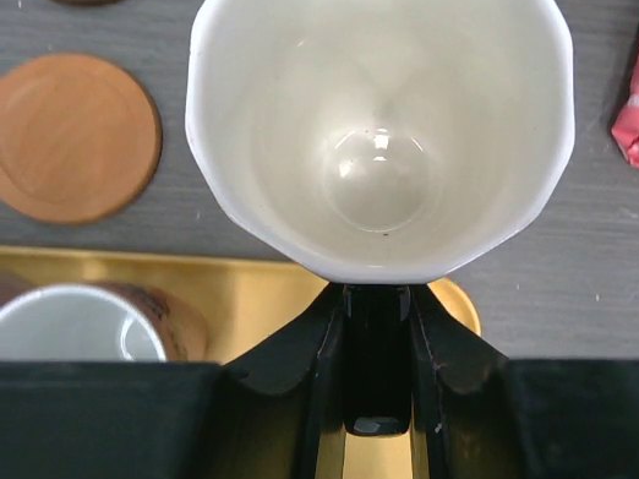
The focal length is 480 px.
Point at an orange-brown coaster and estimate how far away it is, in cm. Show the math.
Pixel: (80, 125)
Endpoints: (80, 55), (80, 222)
Size in the image = 222 - 55 = 167 px
Real size ~ 8.7 cm
Depth = focal length * real size / size in the image = 480 * 8.7 / 167 = 25.0 cm
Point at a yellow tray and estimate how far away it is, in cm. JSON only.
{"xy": [246, 297], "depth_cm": 25.3}
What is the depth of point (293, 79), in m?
0.123
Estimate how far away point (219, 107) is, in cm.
10.5
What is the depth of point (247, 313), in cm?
25.3
